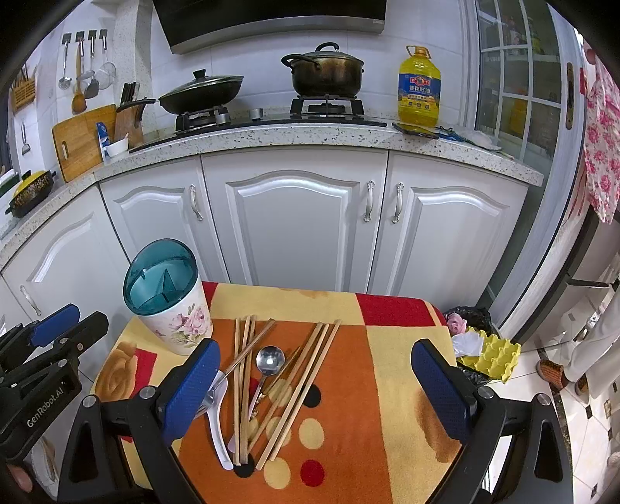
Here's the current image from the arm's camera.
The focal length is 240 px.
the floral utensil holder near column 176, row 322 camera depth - 26.9cm.
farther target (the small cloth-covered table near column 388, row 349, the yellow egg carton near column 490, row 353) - The yellow egg carton.
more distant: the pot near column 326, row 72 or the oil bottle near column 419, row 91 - The oil bottle.
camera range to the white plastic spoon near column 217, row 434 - 22.6cm.
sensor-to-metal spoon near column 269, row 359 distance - 30.6cm.
